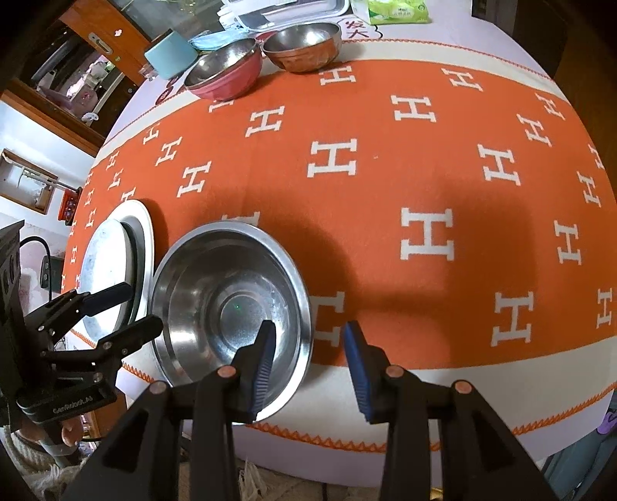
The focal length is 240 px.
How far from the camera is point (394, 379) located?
72 mm

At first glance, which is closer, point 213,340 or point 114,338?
point 114,338

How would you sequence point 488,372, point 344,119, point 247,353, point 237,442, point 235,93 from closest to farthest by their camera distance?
point 247,353, point 488,372, point 237,442, point 344,119, point 235,93

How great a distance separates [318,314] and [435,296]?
93mm

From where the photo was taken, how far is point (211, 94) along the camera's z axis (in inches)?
9.32

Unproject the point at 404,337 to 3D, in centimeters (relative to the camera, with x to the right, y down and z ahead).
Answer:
(7.1, 5.4, 16.1)

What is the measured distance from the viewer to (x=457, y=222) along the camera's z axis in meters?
0.164

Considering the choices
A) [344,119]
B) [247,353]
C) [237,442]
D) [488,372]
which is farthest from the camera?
[344,119]

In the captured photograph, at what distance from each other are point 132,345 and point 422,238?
0.740 ft

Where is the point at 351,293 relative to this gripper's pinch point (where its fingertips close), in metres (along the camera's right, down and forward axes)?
(0.031, -0.015, 0.049)

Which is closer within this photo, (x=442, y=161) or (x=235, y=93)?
(x=442, y=161)

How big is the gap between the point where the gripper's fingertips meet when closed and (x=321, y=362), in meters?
0.060

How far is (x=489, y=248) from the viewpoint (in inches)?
6.02

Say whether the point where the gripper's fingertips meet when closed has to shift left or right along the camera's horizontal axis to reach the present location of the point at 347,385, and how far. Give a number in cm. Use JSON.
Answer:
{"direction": "right", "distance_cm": 2.8}

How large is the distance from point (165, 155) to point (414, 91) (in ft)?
1.169

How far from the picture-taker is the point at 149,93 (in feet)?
1.346

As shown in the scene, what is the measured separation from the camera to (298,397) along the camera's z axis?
0.563 ft

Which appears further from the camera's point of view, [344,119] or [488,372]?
[344,119]

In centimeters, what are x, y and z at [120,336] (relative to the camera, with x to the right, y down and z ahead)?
(-12.3, 4.6, 11.1)

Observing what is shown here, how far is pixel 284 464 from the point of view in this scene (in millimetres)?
160

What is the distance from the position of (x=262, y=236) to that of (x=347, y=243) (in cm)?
7.2

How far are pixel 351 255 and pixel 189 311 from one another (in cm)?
14.4

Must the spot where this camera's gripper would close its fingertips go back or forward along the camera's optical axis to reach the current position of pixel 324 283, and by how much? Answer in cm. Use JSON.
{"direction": "forward", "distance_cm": 5.6}

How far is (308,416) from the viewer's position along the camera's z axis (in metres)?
0.166

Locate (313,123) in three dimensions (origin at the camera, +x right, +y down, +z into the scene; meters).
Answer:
(0.004, -0.152, 0.220)

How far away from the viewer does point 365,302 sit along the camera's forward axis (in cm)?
17.4

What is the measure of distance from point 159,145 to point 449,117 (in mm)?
420
